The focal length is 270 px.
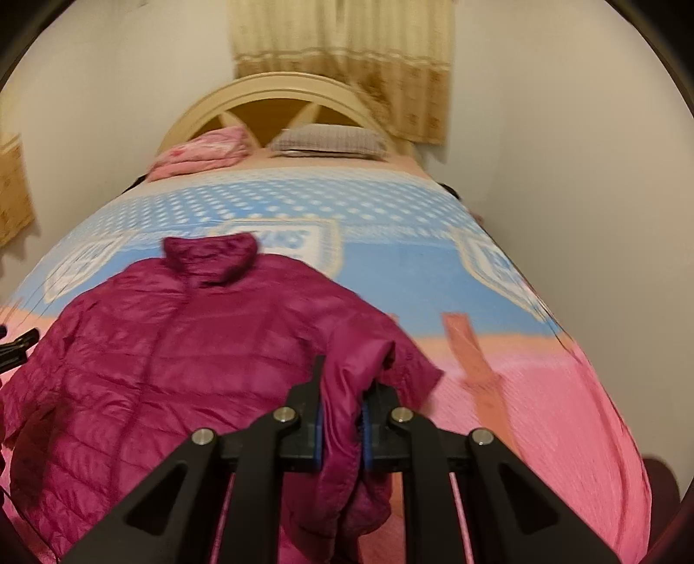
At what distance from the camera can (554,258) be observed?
1030 mm

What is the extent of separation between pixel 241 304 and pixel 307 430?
29.1cm

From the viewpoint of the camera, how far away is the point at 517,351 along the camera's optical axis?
0.324m

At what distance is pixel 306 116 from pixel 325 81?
10.38 inches

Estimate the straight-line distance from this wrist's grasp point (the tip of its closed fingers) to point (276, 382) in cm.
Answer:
14.6

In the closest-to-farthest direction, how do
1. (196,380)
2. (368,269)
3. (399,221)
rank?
1. (196,380)
2. (368,269)
3. (399,221)

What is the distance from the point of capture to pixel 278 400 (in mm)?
239

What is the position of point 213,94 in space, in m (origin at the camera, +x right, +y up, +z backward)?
(-0.825, 1.320, -1.226)

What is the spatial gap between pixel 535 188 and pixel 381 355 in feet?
5.380

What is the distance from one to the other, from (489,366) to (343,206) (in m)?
0.559

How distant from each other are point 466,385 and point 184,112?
6.858 ft

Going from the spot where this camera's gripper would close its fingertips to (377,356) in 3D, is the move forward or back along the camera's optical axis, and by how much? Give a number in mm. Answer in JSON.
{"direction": "back", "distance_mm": 36}

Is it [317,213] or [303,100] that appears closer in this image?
[317,213]

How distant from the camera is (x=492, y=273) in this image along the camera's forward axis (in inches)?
19.41

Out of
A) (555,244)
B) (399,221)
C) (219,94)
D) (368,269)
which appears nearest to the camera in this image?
(368,269)

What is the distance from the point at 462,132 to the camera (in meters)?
1.406

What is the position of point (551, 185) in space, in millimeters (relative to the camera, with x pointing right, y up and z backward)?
(1121, 583, -972)

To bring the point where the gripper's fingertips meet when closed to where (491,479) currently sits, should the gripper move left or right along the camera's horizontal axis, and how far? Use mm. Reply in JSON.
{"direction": "right", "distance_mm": 35}

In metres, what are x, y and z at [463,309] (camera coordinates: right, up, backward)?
(0.198, -0.022, -0.391)

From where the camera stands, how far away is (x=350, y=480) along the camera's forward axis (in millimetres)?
71

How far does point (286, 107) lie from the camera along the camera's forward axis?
4.348ft

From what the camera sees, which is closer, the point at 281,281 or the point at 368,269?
the point at 281,281

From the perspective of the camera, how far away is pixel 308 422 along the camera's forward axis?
0.073m

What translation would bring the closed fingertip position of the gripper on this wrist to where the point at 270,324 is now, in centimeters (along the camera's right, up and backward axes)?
(-8.1, 0.3, -17.0)

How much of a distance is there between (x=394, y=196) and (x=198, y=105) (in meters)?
1.551

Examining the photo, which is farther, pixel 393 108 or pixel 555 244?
pixel 393 108

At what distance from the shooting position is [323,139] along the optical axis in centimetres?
121.5
